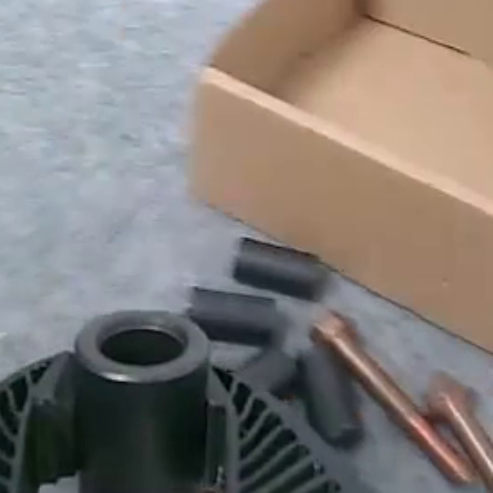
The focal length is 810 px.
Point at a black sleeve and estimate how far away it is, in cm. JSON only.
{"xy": [141, 475], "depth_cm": 12.3}
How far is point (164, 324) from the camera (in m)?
0.130
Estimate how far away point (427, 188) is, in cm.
28.2
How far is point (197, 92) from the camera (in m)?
0.322
